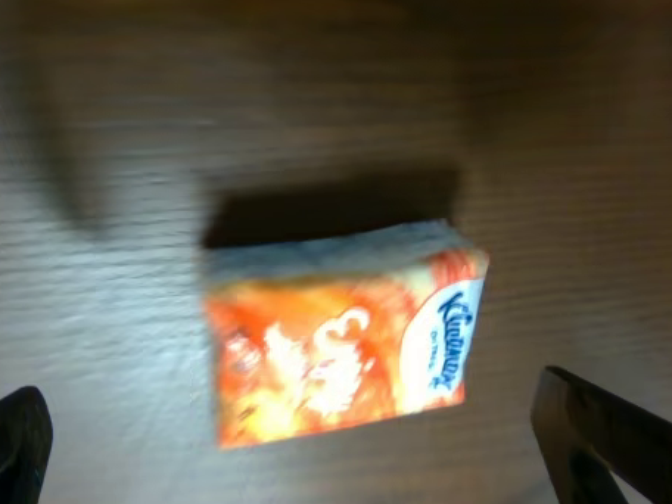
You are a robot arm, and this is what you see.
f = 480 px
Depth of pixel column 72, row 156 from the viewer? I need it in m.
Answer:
About 0.110 m.
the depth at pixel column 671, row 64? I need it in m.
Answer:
Maybe 0.149 m.
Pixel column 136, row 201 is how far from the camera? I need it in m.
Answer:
Roughly 0.119 m.
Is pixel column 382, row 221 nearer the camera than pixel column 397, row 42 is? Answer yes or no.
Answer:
No.
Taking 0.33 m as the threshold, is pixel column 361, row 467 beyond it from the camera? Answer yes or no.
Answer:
No.
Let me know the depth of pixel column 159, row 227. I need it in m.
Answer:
Pixel column 159, row 227 sits about 0.124 m away.
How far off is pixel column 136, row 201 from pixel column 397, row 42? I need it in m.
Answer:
It comes to 0.078 m.
